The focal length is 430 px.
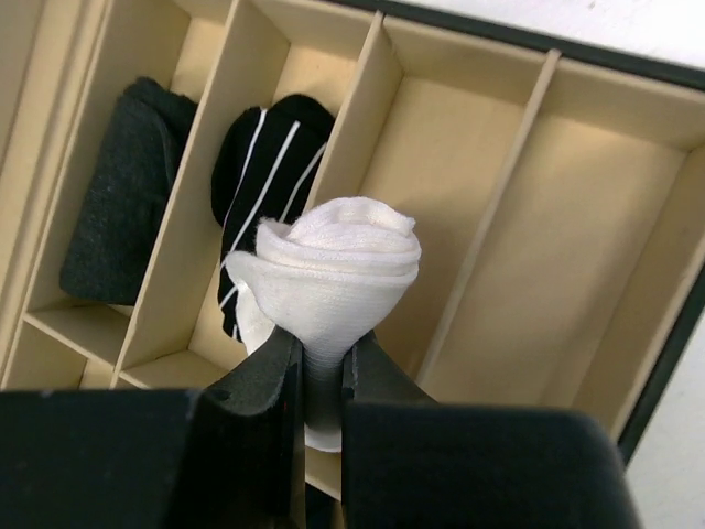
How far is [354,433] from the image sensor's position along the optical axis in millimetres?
32

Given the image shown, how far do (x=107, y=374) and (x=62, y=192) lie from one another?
0.335 ft

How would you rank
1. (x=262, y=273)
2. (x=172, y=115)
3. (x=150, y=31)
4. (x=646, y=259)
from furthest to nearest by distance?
(x=150, y=31) > (x=172, y=115) > (x=646, y=259) > (x=262, y=273)

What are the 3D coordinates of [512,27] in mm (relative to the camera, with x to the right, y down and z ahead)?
(51, -75, 134)

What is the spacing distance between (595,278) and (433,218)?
68 mm

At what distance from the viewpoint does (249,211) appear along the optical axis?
17.0 centimetres

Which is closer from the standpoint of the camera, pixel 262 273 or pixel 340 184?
pixel 262 273

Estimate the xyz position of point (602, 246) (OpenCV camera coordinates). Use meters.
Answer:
(0.098, -0.008, 0.167)

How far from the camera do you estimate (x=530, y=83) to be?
149 mm

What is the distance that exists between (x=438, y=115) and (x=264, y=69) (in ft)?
0.26

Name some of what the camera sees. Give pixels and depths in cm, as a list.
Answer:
- dark striped sock (259, 165): 16.8 cm
- grey sock (121, 198): 18.2 cm
- white sock (331, 265): 10.5 cm

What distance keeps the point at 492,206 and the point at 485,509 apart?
0.397 ft

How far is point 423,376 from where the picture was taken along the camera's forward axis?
0.15 metres

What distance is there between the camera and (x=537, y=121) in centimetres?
17.2

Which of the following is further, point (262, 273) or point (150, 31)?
point (150, 31)

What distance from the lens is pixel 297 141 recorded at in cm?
16.6

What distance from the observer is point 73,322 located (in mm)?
201

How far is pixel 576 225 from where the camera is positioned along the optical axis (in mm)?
170
